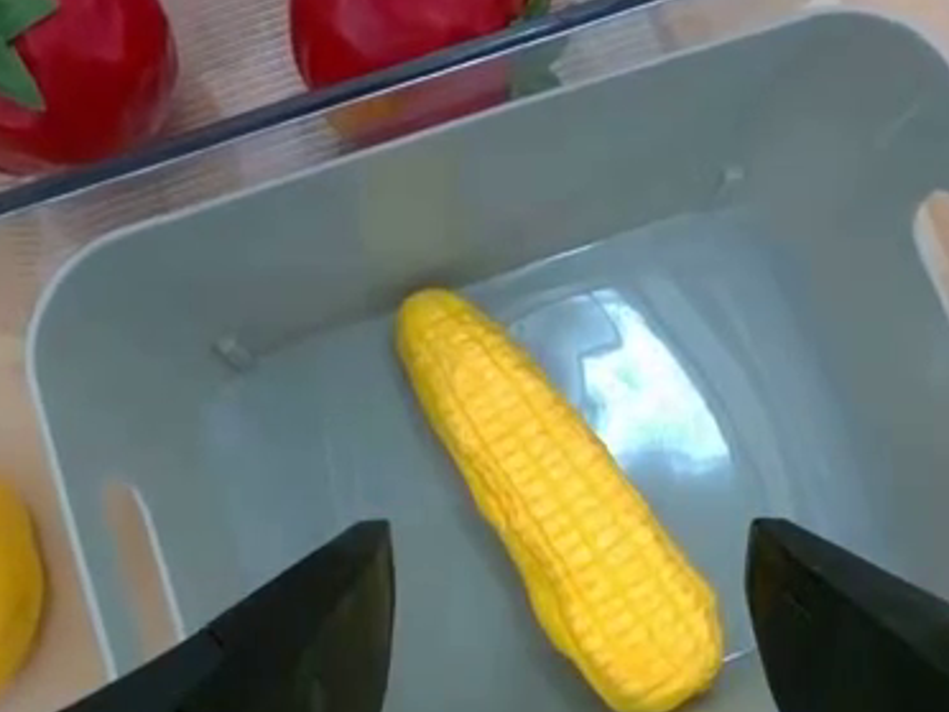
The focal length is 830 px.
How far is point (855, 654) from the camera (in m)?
0.079
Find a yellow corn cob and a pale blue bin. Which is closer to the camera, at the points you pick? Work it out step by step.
Yellow corn cob: pixel (549, 504), depth ≈ 19.5 cm
Pale blue bin: pixel (792, 287), depth ≈ 23.7 cm
Depths: 19.5 < 23.7
Answer: yellow corn cob
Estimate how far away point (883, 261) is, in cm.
20.4
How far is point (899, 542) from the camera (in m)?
0.225
